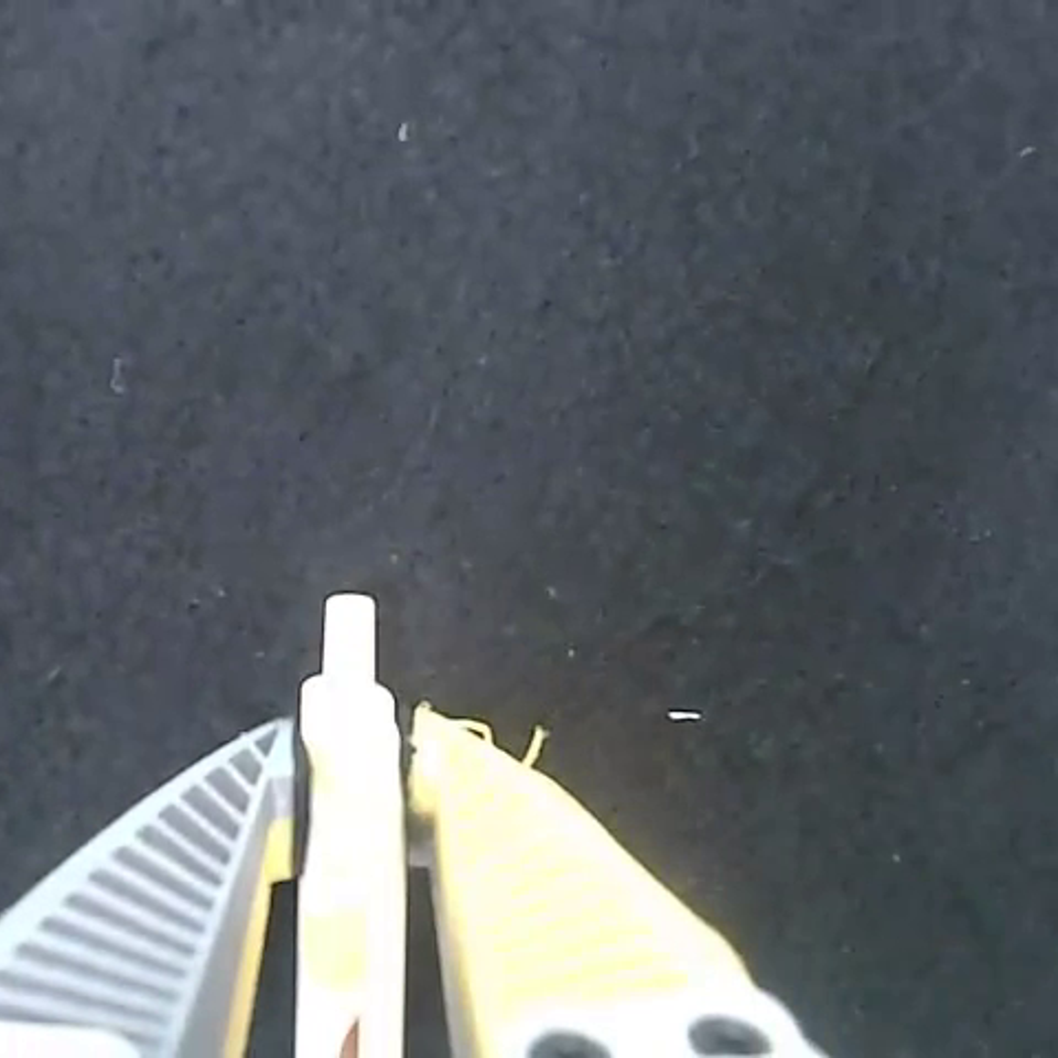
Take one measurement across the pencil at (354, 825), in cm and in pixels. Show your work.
Actual size ≈ 1.1 cm
Endpoints: (307, 825), (404, 825)
Apparent size = 404 - 307 = 97 px
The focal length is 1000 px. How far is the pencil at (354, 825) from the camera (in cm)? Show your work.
Depth = focal length * actual size / apparent size = 1000 * 1.1 / 97 = 11.3 cm
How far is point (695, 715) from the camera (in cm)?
13.7
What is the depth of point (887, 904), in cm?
14.2
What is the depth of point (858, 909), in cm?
14.2
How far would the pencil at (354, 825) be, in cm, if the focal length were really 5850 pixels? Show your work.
Depth = focal length * actual size / apparent size = 5850 * 1.1 / 97 = 66.3 cm
